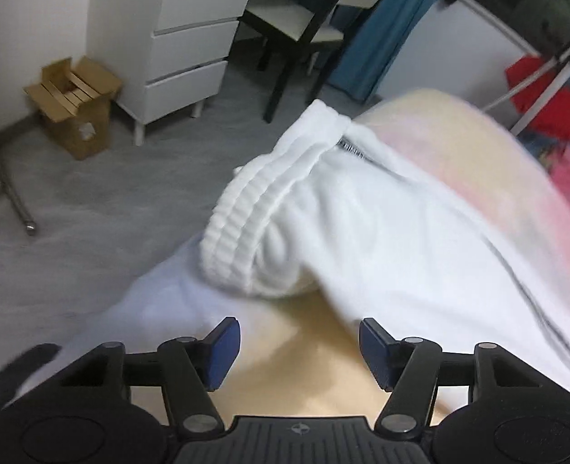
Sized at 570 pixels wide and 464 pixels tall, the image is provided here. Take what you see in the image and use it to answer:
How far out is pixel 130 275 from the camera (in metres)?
0.85

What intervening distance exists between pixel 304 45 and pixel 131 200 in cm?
82.5

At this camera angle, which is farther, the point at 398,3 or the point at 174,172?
the point at 398,3

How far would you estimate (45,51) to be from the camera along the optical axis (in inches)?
31.91

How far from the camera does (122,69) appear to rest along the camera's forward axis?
905 millimetres

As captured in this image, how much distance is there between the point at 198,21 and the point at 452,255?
3.203ft

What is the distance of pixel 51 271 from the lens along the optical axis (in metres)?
0.77

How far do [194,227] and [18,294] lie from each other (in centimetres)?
57.9

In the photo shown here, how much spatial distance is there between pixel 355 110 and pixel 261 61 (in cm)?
58.3

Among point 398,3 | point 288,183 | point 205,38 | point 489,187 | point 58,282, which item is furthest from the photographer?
point 398,3

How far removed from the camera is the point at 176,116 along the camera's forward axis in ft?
4.15

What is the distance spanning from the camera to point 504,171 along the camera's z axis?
1.731 feet

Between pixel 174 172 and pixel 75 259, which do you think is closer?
pixel 75 259

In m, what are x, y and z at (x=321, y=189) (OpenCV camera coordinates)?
(0.024, -0.028, 0.220)

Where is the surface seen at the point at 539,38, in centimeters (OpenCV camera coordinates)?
(125.5, -98.7, 110.8)

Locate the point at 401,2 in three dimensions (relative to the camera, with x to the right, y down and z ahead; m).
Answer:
(0.571, -1.163, 1.341)

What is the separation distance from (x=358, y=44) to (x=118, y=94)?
4.133ft

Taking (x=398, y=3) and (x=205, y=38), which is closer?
(x=205, y=38)

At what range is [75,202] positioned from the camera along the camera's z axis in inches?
35.82

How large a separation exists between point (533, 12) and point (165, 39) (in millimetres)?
1681

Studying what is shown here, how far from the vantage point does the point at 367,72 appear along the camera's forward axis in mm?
1685

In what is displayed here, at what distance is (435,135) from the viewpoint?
499 mm

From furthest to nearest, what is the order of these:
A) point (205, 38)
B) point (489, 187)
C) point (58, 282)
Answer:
point (205, 38) > point (58, 282) > point (489, 187)
